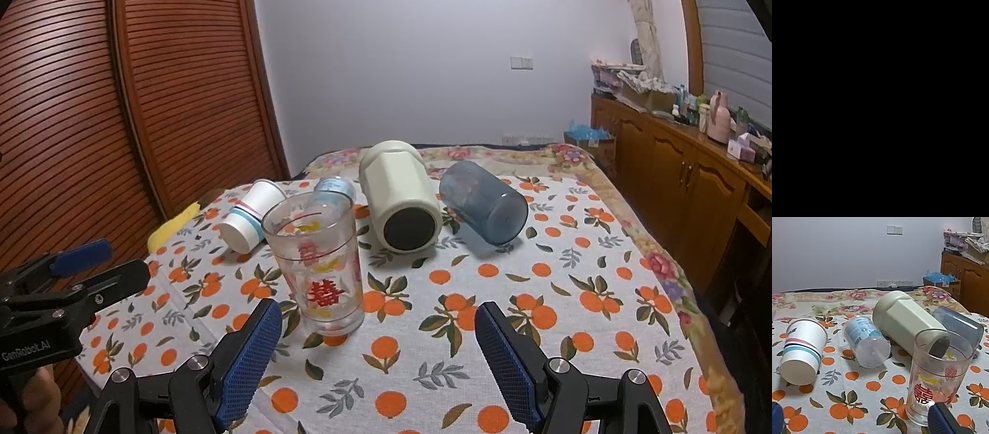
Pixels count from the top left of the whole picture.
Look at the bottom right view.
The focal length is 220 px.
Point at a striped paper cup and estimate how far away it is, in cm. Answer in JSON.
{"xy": [803, 355], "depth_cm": 28.9}
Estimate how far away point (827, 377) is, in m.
0.32
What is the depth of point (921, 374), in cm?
20.8
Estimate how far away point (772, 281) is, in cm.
199.8
